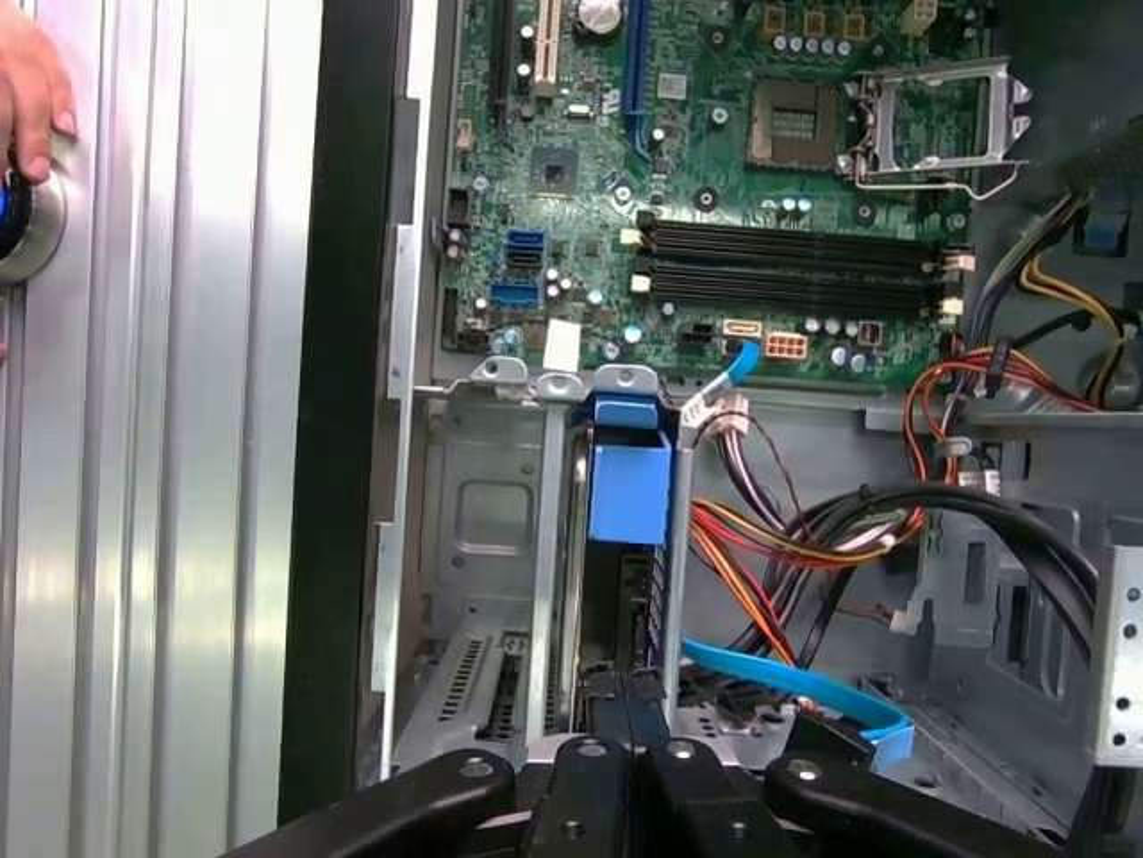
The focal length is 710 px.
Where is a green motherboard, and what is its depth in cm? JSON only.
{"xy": [581, 177], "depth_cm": 32.6}
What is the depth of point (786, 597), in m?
0.290
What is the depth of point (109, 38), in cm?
33.8
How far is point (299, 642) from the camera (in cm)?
17.6
